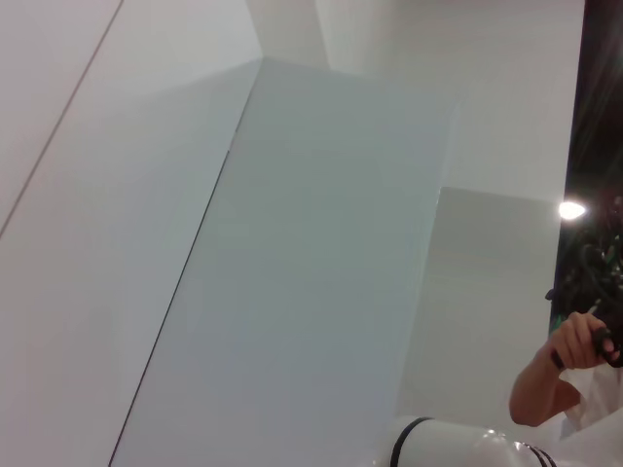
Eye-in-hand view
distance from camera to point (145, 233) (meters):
0.88
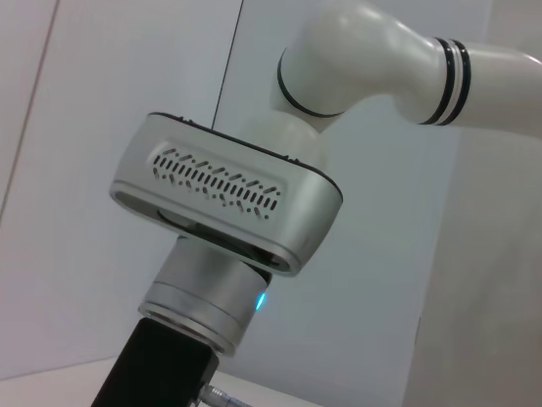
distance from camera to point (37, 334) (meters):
0.69
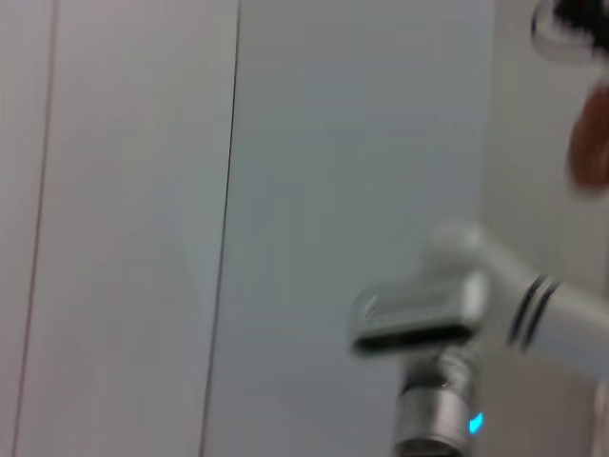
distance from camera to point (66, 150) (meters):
0.59
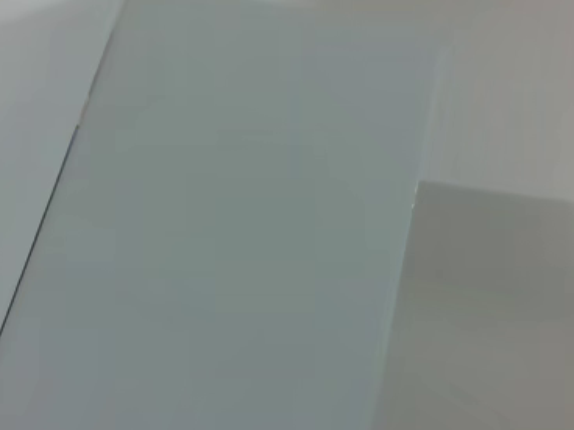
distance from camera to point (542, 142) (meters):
2.31
